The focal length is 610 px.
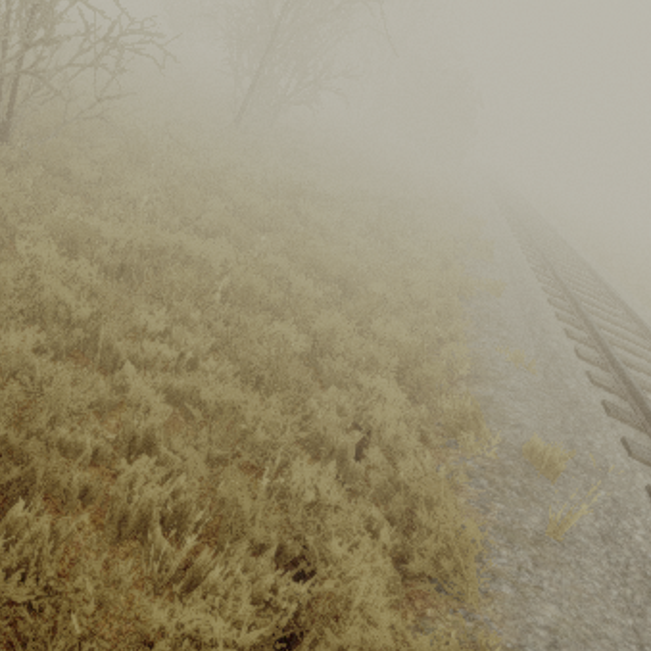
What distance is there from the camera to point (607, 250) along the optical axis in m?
31.4

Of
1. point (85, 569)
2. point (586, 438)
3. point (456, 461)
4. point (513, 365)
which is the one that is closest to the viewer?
point (85, 569)

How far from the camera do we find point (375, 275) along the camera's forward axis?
37.1ft

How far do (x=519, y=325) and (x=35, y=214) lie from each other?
25.6 ft

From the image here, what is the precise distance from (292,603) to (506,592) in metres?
1.54

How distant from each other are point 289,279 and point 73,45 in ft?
53.9

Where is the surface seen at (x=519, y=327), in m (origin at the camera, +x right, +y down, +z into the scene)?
(3.03, -0.04, 10.76)

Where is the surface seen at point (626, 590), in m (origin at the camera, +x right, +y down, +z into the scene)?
(2.08, 1.86, 5.06)

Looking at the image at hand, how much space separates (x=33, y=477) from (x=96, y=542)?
0.57m

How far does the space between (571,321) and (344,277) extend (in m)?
4.55

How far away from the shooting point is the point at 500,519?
524 cm

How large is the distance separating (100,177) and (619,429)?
7919 millimetres

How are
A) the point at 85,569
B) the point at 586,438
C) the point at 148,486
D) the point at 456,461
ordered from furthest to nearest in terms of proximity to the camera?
the point at 586,438
the point at 456,461
the point at 148,486
the point at 85,569

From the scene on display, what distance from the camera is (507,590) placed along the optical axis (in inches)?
177

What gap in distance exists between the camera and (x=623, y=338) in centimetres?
1268

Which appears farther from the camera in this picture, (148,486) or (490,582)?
(490,582)

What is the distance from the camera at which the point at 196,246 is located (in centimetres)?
738

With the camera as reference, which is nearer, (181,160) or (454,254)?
(181,160)

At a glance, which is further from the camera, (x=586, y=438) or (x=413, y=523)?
(x=586, y=438)

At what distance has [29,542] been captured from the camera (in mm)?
3192

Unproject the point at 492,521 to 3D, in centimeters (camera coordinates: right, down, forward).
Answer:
(122, 147, 520)

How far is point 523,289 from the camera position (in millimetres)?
13431
